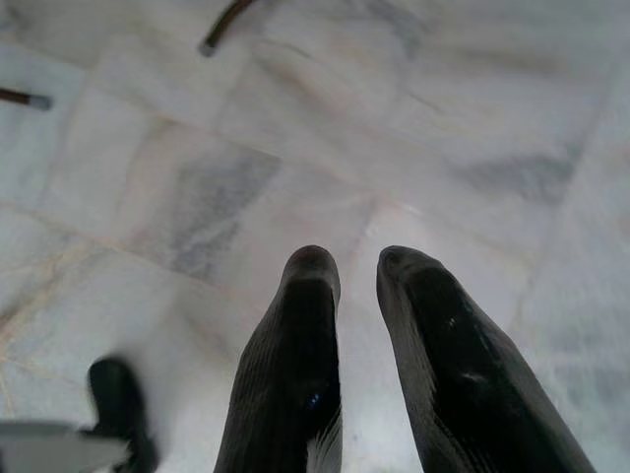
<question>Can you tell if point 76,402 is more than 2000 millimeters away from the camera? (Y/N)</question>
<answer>N</answer>
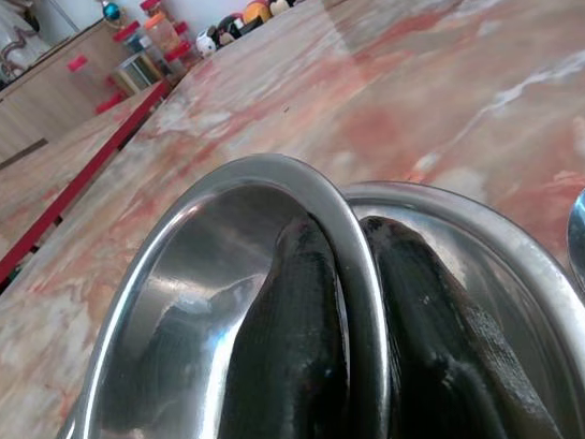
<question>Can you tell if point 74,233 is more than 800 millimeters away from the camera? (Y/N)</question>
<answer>N</answer>
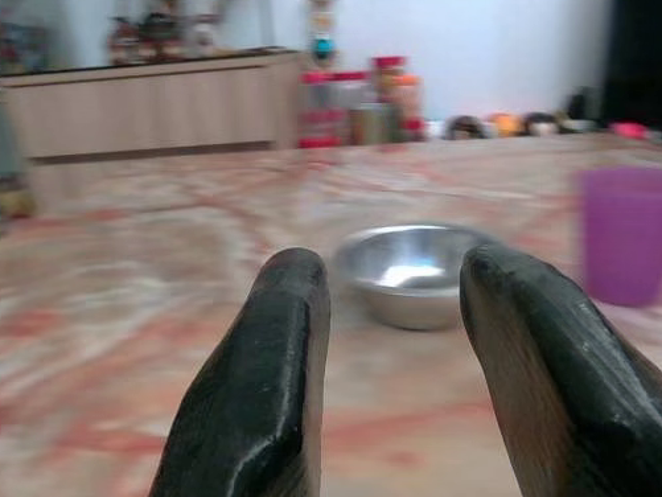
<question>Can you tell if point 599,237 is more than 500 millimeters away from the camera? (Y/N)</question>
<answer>N</answer>
